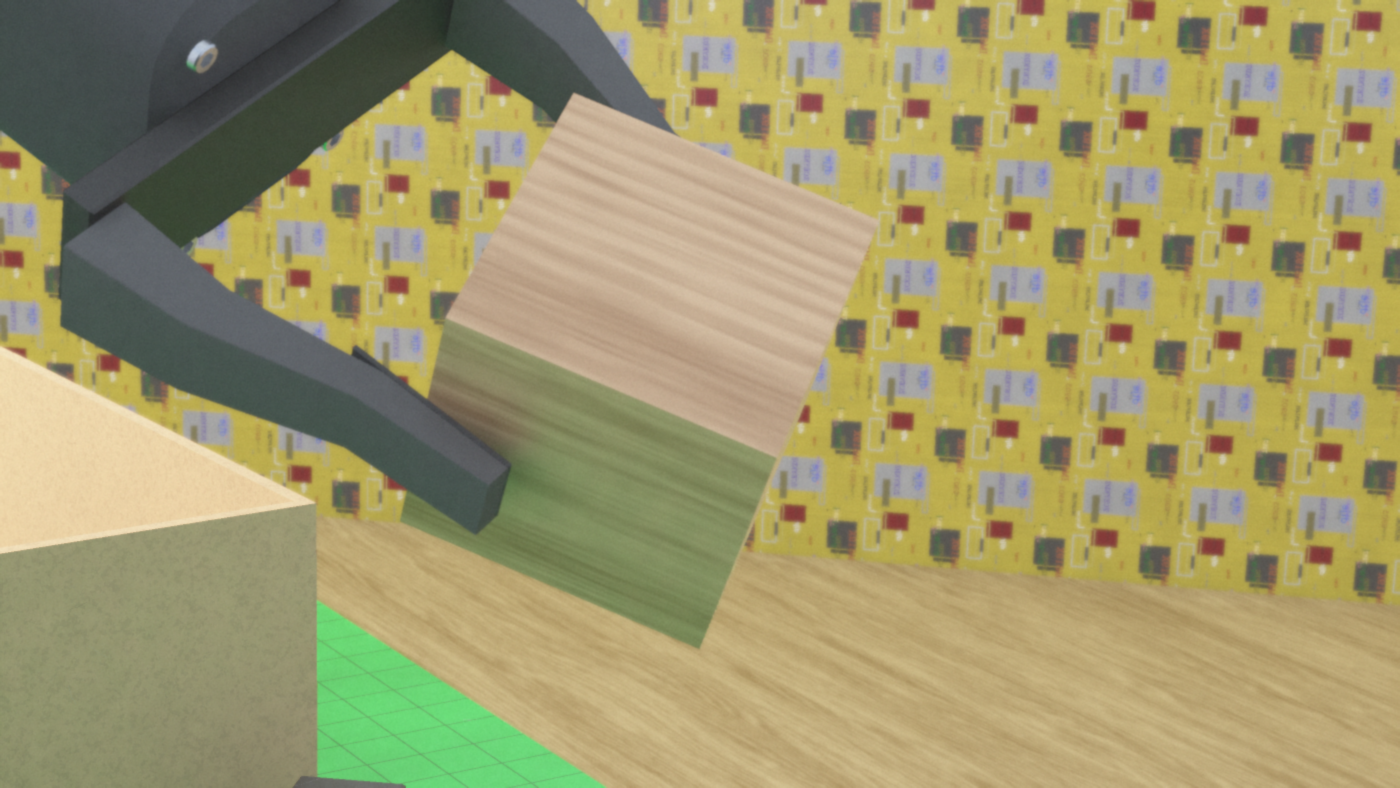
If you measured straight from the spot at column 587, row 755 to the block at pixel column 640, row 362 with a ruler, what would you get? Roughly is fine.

3.2 m.

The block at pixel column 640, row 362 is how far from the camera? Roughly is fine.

0.4 m.

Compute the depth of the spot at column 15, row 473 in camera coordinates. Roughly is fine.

1.1 m.

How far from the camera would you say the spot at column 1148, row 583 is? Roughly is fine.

4.3 m.

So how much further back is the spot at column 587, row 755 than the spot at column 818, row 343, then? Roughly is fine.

3.1 m.

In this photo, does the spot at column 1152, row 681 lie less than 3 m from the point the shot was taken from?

No.

